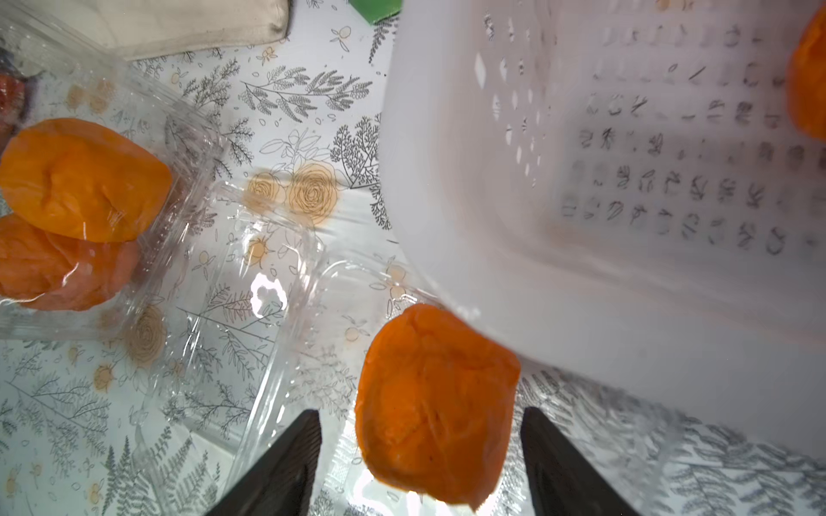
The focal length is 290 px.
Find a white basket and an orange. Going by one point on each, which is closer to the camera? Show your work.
White basket: at (598, 153), depth ≈ 14.1 cm
Orange: at (440, 377), depth ≈ 10.1 cm
Compare the depths: 10.1 < 14.1
Answer: orange
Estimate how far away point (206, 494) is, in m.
0.193
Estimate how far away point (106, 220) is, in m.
0.175
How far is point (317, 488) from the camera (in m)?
0.171
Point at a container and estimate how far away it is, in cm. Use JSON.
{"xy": [84, 84], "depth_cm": 27.9}
